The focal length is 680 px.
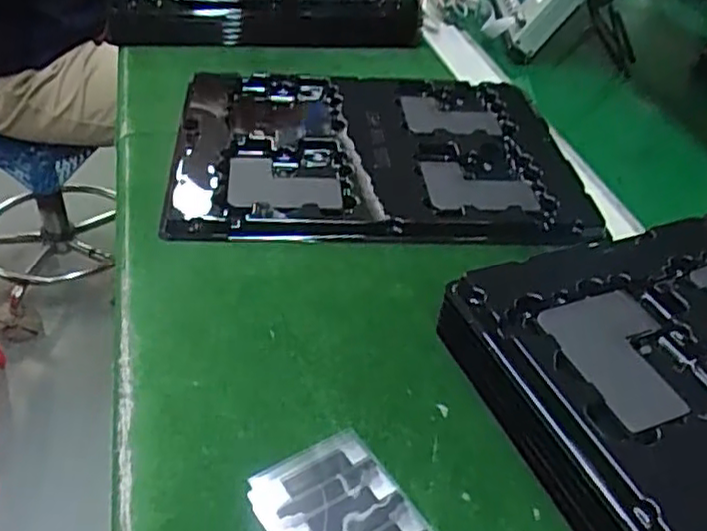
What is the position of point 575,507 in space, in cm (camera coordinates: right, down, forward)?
(9.6, 10.5, 29.5)

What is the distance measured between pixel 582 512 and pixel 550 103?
0.491m

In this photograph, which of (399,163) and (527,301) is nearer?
(527,301)

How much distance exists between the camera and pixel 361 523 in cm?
29.0

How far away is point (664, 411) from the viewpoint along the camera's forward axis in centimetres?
30.5

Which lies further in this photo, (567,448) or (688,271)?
(688,271)

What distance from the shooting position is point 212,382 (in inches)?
13.52

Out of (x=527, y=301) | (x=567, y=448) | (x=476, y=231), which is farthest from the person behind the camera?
(x=476, y=231)

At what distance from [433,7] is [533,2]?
13.0 cm

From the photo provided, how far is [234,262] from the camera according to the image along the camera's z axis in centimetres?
41.9

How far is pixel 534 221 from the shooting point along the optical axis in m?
0.463

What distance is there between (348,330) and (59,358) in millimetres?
1272

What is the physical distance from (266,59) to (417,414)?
44.4cm

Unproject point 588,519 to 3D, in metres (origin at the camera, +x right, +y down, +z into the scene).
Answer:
(0.100, 0.108, 0.289)

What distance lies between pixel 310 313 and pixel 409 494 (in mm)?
119

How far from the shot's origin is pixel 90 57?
106.4 centimetres

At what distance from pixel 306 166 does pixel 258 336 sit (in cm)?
17.5

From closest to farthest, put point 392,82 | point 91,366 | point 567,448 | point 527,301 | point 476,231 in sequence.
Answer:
point 567,448 < point 527,301 < point 476,231 < point 392,82 < point 91,366

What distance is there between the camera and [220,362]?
0.355 metres

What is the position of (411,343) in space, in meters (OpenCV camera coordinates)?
(0.032, 0.043, 0.376)

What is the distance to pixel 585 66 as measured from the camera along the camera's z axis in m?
0.662

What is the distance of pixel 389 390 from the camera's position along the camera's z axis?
0.350 m

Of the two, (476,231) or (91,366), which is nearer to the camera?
(476,231)
